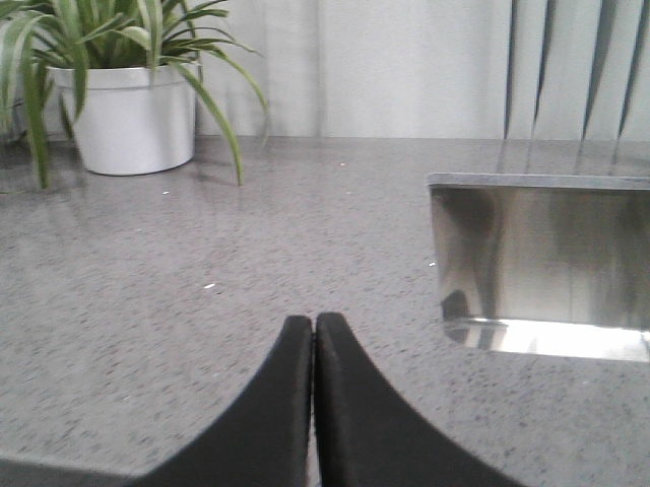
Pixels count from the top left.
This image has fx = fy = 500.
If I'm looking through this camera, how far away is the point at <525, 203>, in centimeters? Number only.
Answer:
60
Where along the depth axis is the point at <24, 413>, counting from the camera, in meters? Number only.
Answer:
0.25
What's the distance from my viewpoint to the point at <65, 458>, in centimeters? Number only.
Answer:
22
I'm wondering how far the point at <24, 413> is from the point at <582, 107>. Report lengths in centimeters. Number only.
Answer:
75
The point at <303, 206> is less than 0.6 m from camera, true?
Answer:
yes
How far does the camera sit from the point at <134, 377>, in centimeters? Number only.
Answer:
27
